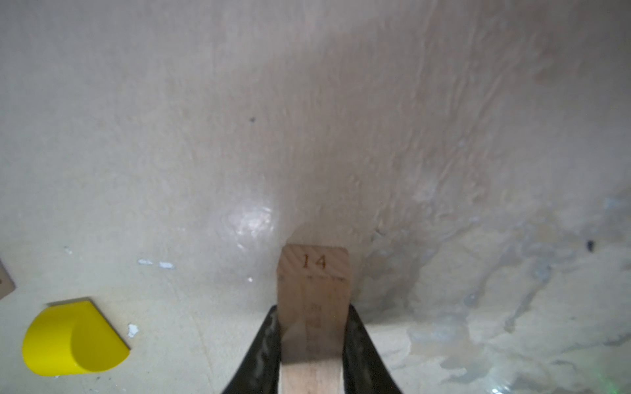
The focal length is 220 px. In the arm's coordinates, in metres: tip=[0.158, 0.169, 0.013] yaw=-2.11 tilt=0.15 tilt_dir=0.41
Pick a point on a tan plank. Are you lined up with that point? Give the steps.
Tan plank: pixel (314, 268)
Spot straight below the gripper: (309, 320)
Offset right in the picture ~ 0.002 m
Offset up in the picture ~ 0.033 m
Picture right, in the arm's axes = (cos(yaw), sin(yaw)) = (cos(-2.11), sin(-2.11)) = (-0.513, -0.858)
Picture up, in the arm's axes = (-sin(yaw), cos(yaw)) = (0.858, -0.513)
Move = offset right * picture right + offset up * picture up = 0.002 * (-0.513, -0.858) + 0.033 * (0.858, -0.513) = (0.027, -0.019) m
Target = tip + move = (0.158, 0.169) + (0.027, -0.019) = (0.185, 0.150) m
Length of the move = sqrt(0.027**2 + (-0.019)**2) = 0.033 m
Lined up (within 0.02 m)? 0.033 >= 0.02, so no
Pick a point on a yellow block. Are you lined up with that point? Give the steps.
Yellow block: pixel (73, 343)
Spot straight below the gripper: (309, 320)
Offset right in the picture ~ -0.105 m
Offset up in the picture ~ -0.014 m
Picture right, in the arm's axes = (cos(yaw), sin(yaw)) = (cos(-2.11), sin(-2.11)) = (-0.513, -0.858)
Picture up, in the arm's axes = (-sin(yaw), cos(yaw)) = (0.858, -0.513)
Move = offset right * picture right + offset up * picture up = -0.105 * (-0.513, -0.858) + (-0.014) * (0.858, -0.513) = (0.042, 0.097) m
Target = tip + move = (0.158, 0.169) + (0.042, 0.097) = (0.200, 0.266) m
Length of the move = sqrt(0.042**2 + 0.097**2) = 0.106 m
Lined up (within 0.02 m)? 0.106 >= 0.02, so no
